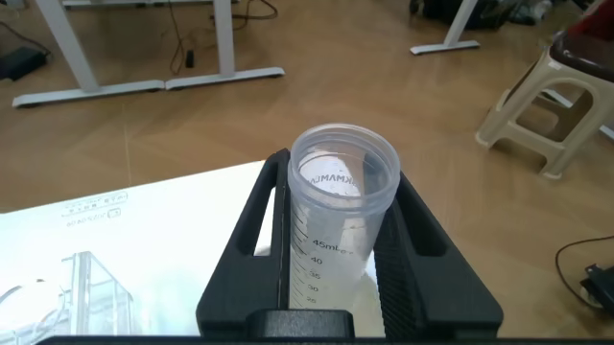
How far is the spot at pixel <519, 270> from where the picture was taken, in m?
1.078 m
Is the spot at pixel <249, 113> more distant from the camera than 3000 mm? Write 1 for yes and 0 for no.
0
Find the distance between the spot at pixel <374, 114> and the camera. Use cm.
154.2 cm
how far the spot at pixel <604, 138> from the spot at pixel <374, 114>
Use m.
1.254 m
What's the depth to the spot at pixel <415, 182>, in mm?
1288 mm
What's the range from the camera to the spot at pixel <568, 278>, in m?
1.080 m
